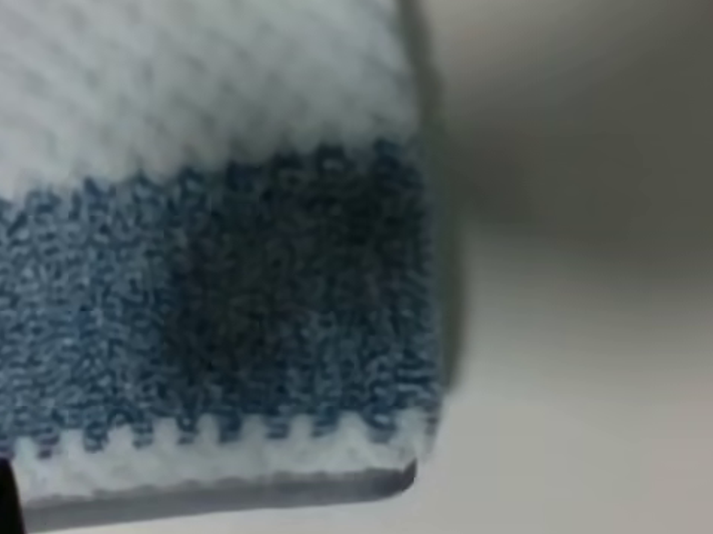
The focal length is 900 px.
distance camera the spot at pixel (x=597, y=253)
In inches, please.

It's 6.5 in away.

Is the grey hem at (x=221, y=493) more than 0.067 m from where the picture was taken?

Yes

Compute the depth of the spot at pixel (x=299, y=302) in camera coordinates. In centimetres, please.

15.3 cm from the camera.

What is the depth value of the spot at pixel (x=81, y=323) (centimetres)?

Maybe 15.3 cm.

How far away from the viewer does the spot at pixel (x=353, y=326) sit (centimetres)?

Roughly 15.1 cm from the viewpoint.

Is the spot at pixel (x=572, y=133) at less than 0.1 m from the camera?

No

